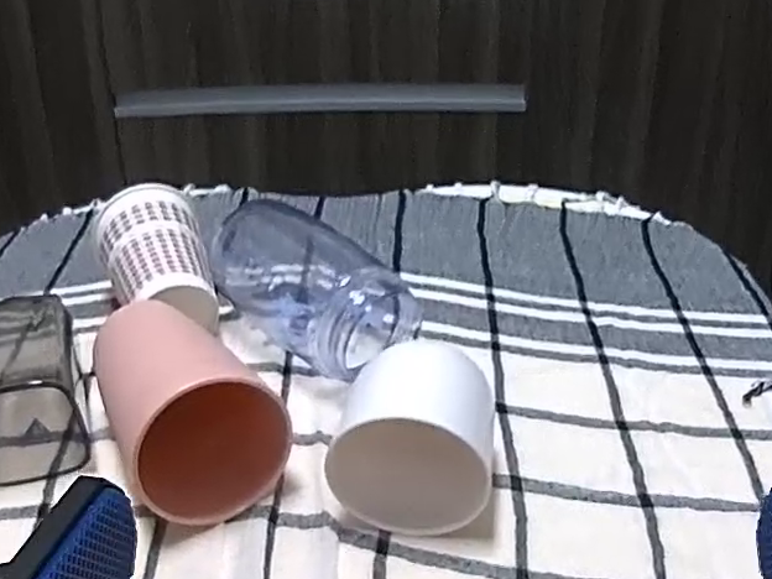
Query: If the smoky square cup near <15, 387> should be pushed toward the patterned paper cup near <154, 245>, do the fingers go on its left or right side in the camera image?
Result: Left
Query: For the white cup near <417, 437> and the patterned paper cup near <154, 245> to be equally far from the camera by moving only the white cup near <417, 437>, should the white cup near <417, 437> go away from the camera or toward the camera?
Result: Away from the camera
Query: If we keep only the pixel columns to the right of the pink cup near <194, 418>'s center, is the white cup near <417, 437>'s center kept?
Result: Yes
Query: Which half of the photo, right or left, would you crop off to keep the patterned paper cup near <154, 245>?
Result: Right
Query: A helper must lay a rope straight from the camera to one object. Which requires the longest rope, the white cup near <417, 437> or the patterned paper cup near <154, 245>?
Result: The patterned paper cup
